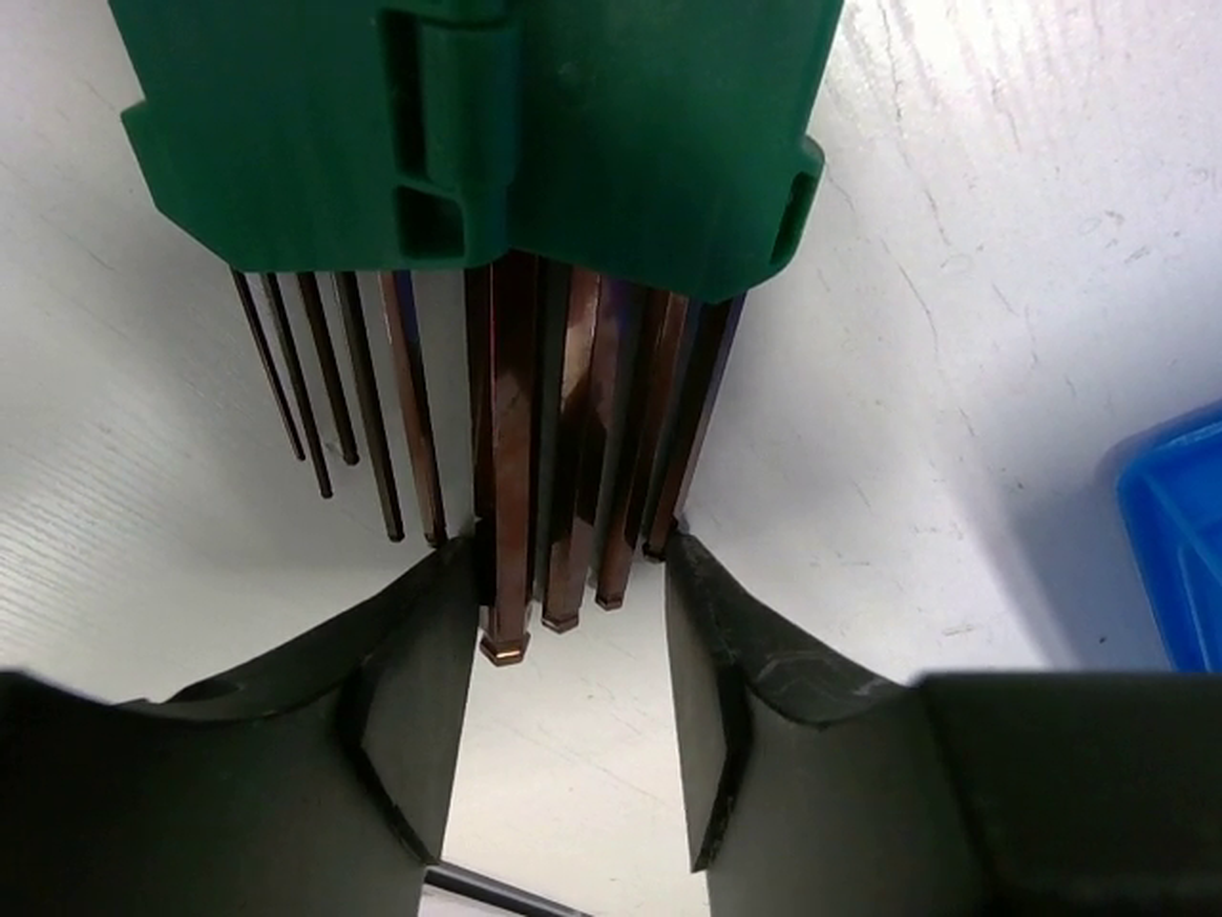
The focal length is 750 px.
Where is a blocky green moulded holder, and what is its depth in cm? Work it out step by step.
Position in the image: (621, 138)
Edges: (136, 150), (818, 150)
Apparent size = 818 - 136 = 682 px
Physical size ≈ 7.1 cm
Depth = focal length * physical size / apparent size = 750 * 7.1 / 682 = 7.8 cm
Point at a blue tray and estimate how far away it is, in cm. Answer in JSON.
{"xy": [1169, 488], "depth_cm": 12.6}
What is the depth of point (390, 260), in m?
0.08
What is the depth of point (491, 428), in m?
0.12
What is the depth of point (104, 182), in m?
0.10
